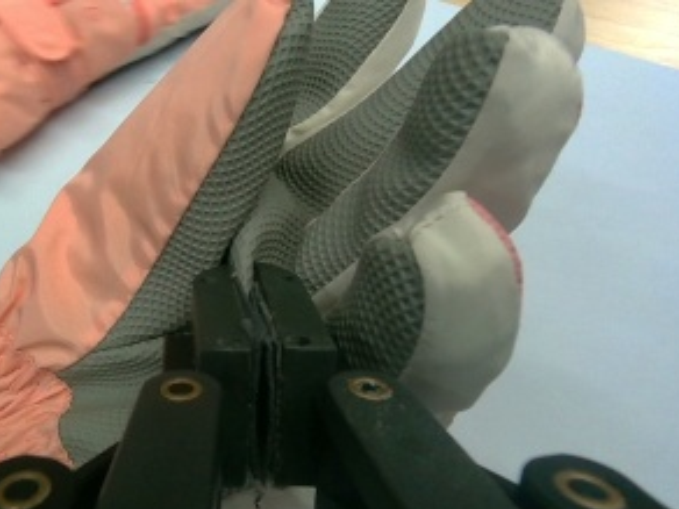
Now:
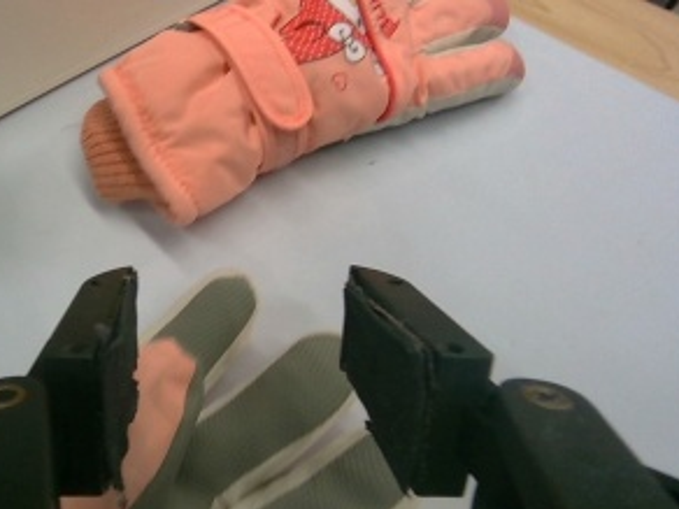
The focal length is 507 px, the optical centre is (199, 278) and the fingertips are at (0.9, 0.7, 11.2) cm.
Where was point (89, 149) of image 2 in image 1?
out of view
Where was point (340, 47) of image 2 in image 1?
out of view
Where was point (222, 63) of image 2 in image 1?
out of view
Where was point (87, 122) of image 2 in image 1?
out of view
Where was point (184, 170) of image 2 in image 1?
out of view
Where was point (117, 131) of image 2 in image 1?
out of view
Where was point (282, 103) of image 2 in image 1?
[46, 40]
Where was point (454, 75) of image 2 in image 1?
out of view
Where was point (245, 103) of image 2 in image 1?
[15, 47]
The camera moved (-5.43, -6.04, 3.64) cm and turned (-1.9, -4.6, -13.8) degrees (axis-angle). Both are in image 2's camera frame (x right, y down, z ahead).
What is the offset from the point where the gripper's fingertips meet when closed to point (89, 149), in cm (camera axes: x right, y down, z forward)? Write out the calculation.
Same point in image 1: out of view, so can't triangulate
Depth by eye ≈ 20.5 cm
Right of the camera = (x - centre x) · depth / focal length = (89 - 199) · 20.5 / 507 = -4.4 cm
Down from the camera = (y - centre y) · depth / focal length = (149 - 278) · 20.5 / 507 = -5.2 cm
Offset = (right, down, depth) - fingertips = (-4.4, -5.2, 20.5) - (0.9, 0.7, 11.2) = (-5.3, -5.9, 9.3) cm
Is that point where the fingertips would close? no
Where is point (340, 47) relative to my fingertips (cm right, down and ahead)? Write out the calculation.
Same point in image 1: out of view, so can't triangulate
Depth by eye ≈ 19.6 cm
Right of the camera = (x - centre x) · depth / focal length = (340 - 199) · 19.6 / 507 = 5.5 cm
Down from the camera = (y - centre y) · depth / focal length = (47 - 278) · 19.6 / 507 = -8.9 cm
Offset = (right, down, depth) - fingertips = (5.5, -8.9, 19.6) - (0.9, 0.7, 11.2) = (4.6, -9.6, 8.4) cm
Is that point where the fingertips would close? no
